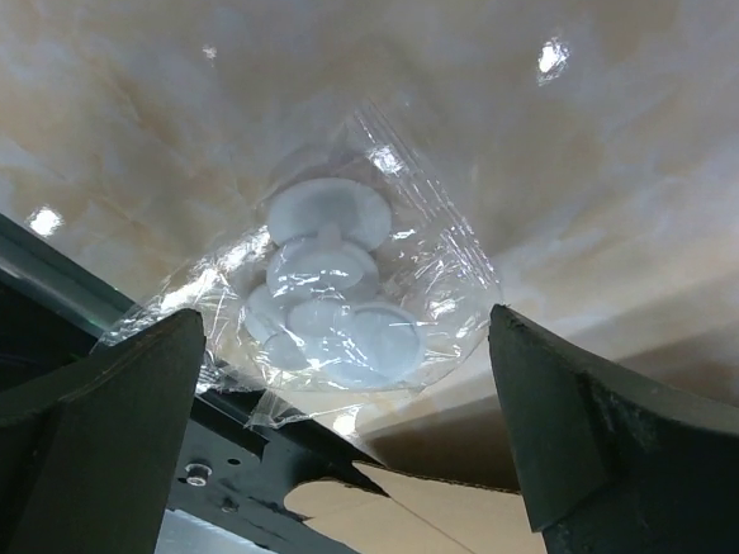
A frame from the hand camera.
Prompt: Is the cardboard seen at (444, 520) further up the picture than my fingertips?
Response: No.

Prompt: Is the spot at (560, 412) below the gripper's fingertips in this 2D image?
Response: Yes.

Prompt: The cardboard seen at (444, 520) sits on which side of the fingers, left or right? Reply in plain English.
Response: Pretty sure it's right.

